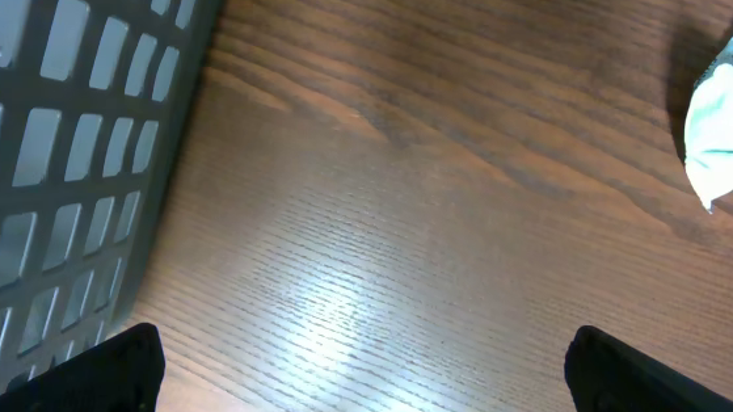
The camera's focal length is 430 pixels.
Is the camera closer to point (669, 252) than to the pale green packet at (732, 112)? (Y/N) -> N
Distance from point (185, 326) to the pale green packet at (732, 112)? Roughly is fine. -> 32 cm or so.
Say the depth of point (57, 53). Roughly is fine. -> About 13 cm.
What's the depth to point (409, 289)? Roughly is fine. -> The camera is 25 cm from point (409, 289).
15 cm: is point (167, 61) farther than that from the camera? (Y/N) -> Y
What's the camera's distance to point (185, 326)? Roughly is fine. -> Somewhere near 27 cm.
